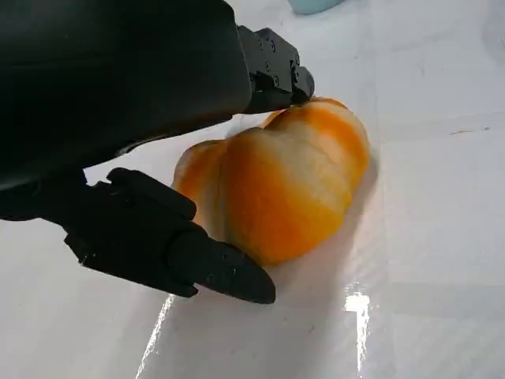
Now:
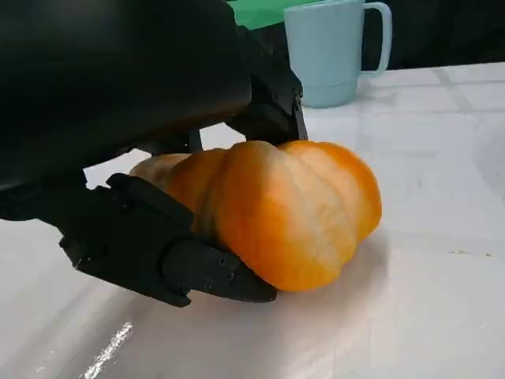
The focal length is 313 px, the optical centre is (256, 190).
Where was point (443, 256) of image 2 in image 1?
[444, 139]
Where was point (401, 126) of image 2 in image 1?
[401, 13]
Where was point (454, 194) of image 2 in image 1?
[456, 76]
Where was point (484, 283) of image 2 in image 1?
[481, 156]
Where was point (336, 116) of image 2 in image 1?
[333, 18]
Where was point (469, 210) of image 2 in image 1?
[471, 89]
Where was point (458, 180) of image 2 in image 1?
[460, 60]
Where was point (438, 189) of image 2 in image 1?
[440, 74]
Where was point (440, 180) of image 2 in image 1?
[442, 64]
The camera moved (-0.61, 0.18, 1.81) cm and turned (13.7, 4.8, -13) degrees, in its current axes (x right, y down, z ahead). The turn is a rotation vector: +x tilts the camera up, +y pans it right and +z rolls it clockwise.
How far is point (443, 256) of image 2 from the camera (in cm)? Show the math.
Match in image 1: (444, 139)
Lens distortion: small
Corrected for the turn = (444, 139) rotated by (-13.7, -4.8, 13) degrees = (409, 253)
Parallax in x = 409 − 443 = -34 px
Pixels from centre = 409 − 256 = 153 px
Depth = (focal length × move right − pixels from centre × move ahead) / parallax = (313 × (-0.61) − 153 × 1.81) / (-34) = (-190.93 − 276.93) / (-34) = -467.86 / (-34) = 13.8 cm
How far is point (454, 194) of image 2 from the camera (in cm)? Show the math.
Match in image 1: (456, 76)
Lens distortion: small
Corrected for the turn = (456, 76) rotated by (-13.7, -4.8, 13) degrees = (425, 198)
Parallax in x = 425 − 454 = -29 px
Pixels from centre = 425 − 256 = 169 px
Depth = (focal length × move right − pixels from centre × move ahead) / parallax = (313 × (-0.61) − 169 × 1.81) / (-29) = (-190.93 − 305.89) / (-29) = -496.82 / (-29) = 17.1 cm
